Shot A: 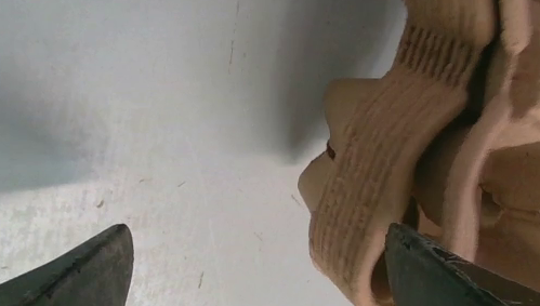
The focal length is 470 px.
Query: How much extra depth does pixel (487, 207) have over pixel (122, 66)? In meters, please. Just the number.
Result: 0.056
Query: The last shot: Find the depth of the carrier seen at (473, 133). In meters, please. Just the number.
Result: 0.151
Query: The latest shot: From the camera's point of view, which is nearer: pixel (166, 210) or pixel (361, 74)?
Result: pixel (166, 210)
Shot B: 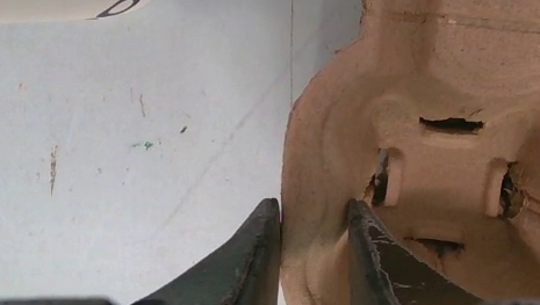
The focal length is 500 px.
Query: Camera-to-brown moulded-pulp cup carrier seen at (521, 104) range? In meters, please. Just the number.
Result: 0.135
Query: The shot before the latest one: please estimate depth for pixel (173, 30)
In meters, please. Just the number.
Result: 0.150
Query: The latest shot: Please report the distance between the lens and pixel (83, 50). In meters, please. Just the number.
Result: 0.228
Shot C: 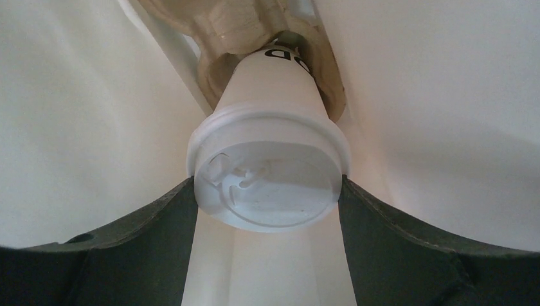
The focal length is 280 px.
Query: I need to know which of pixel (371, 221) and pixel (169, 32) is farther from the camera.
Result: pixel (169, 32)
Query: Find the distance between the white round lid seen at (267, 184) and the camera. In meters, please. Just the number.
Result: 0.142
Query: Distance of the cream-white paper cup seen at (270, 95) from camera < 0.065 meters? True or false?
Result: false
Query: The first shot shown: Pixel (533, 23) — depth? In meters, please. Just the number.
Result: 0.154
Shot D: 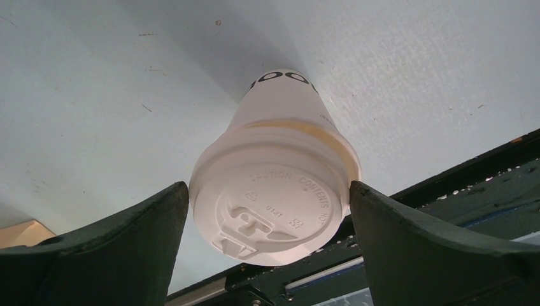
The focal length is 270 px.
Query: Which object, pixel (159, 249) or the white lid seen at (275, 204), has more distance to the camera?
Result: white lid seen at (275, 204)
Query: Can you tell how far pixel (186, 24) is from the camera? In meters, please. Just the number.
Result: 0.210
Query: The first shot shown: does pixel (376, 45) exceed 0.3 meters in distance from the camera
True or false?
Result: false
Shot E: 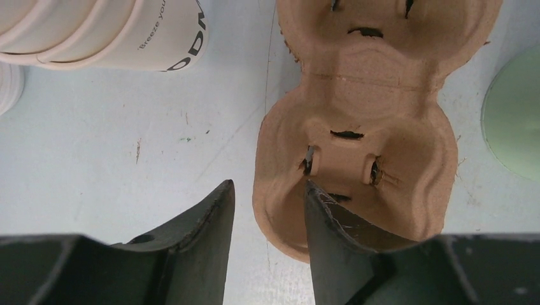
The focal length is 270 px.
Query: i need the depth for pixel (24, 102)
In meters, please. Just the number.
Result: 0.253
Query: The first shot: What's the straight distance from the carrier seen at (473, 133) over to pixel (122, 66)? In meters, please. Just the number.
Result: 0.113
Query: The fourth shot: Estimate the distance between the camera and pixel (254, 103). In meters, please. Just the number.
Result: 0.173
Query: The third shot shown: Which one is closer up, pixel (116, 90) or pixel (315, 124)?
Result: pixel (315, 124)
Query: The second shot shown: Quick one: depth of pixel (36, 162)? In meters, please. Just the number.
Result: 0.243
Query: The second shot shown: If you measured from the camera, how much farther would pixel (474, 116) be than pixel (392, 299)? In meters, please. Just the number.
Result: 0.074
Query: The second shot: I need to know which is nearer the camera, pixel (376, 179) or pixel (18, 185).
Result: pixel (376, 179)
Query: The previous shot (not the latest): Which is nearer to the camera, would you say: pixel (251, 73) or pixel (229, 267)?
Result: pixel (251, 73)
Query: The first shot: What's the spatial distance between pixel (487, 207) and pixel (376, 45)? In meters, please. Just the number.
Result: 0.096
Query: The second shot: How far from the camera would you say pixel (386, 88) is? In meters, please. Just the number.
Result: 0.139
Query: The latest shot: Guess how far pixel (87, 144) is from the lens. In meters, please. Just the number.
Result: 0.250
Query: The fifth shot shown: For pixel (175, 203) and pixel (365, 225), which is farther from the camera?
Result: pixel (175, 203)
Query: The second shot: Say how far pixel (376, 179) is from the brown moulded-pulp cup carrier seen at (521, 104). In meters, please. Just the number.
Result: 0.057
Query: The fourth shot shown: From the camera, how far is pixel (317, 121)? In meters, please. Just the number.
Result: 0.140
